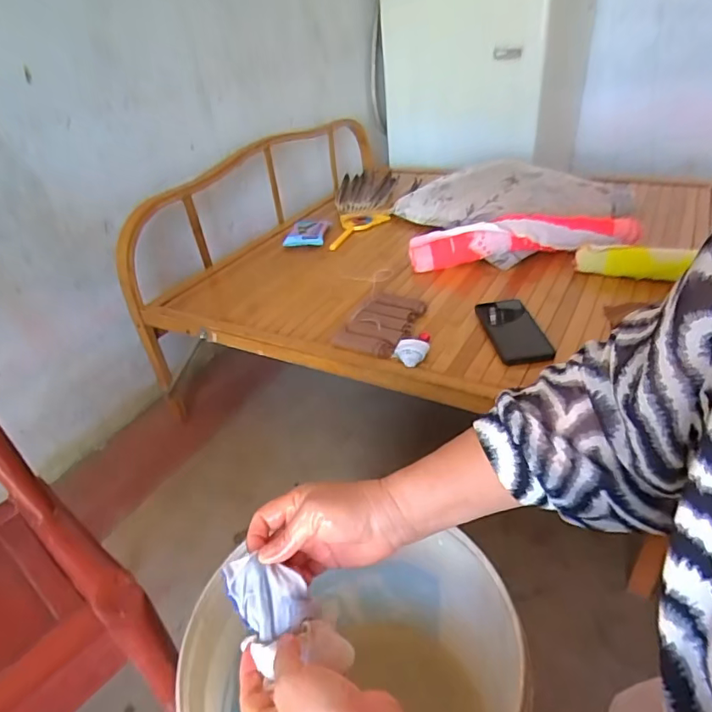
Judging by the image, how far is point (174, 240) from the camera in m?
1.123

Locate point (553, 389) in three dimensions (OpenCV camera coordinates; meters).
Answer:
(0.150, 0.025, 0.385)

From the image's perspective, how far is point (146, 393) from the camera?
3.817 feet

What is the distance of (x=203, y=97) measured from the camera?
3.955 feet

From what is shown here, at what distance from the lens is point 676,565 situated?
236 millimetres

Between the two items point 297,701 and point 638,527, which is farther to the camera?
point 638,527

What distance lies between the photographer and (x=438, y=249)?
3.327 feet

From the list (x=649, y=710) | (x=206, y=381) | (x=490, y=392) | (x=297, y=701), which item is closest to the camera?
(x=297, y=701)

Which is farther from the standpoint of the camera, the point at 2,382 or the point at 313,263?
the point at 313,263

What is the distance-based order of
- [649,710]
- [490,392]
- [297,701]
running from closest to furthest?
[297,701] → [649,710] → [490,392]

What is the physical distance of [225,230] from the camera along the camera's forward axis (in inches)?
50.72

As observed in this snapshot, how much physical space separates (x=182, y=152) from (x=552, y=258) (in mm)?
905

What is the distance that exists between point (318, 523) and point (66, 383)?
83.1cm

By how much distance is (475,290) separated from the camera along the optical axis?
0.957 m

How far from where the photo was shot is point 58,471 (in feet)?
3.570

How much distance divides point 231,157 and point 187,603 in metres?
0.915

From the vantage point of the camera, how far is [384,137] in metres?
1.795

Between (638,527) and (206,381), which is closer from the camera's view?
(638,527)

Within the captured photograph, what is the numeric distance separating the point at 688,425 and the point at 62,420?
1087mm

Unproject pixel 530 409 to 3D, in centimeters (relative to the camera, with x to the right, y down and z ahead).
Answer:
(13.3, 4.1, 38.7)

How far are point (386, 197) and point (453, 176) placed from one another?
0.241 meters

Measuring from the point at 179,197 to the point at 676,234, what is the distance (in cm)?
106.4

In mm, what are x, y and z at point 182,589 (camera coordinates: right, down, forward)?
(-289, 390, 853)
